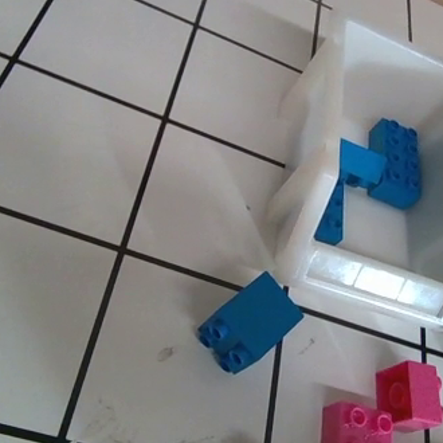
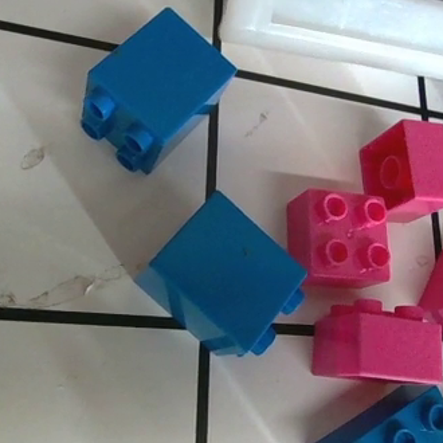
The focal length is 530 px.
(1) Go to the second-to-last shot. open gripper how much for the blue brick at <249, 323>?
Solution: about 1.2 in
